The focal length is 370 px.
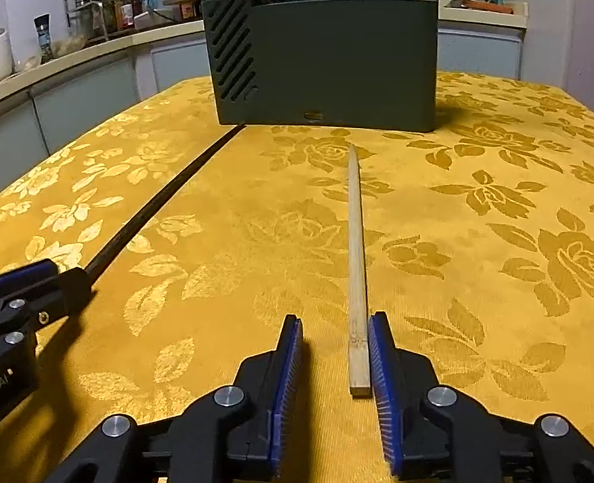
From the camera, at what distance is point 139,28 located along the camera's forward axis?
47.81 inches

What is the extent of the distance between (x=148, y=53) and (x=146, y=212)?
3.518 ft

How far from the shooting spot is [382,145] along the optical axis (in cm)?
27.2

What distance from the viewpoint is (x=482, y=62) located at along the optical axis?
0.833 m

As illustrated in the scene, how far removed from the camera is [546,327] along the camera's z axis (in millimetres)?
119

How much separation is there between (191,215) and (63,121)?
0.885m

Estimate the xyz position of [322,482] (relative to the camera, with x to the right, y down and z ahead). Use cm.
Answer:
(0.6, 6.7, 8.9)

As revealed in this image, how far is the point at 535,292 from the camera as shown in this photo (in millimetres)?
134

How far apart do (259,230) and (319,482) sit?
5.14 inches

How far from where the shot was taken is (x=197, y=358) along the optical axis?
13.0 cm

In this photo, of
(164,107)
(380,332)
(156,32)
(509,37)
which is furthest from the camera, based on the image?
(156,32)

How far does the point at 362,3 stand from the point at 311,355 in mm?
256

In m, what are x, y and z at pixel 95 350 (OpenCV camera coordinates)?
(-0.085, 0.045, 0.135)

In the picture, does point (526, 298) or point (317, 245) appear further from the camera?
point (317, 245)

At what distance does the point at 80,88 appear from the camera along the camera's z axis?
0.855 meters

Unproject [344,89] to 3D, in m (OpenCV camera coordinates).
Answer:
(0.038, -0.128, 0.293)

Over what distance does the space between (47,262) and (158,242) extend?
64 millimetres

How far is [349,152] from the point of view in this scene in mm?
264

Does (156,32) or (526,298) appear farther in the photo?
(156,32)

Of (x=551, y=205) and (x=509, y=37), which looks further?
(x=509, y=37)

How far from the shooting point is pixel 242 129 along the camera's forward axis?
33.4 centimetres

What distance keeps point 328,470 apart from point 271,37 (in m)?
0.310

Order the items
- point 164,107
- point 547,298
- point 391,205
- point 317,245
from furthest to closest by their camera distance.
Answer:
point 164,107
point 391,205
point 317,245
point 547,298
